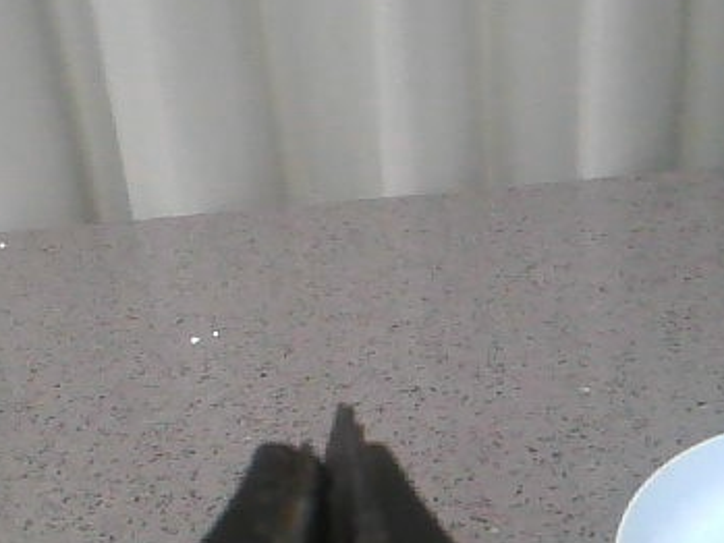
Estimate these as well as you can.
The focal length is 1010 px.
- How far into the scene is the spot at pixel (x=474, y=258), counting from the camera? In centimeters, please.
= 60.3
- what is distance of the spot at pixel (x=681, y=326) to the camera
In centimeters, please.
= 50.8
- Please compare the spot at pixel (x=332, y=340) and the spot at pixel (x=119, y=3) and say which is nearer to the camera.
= spot at pixel (x=332, y=340)
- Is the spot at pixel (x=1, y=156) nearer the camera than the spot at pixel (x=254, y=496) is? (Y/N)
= N
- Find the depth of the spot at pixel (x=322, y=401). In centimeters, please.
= 47.7
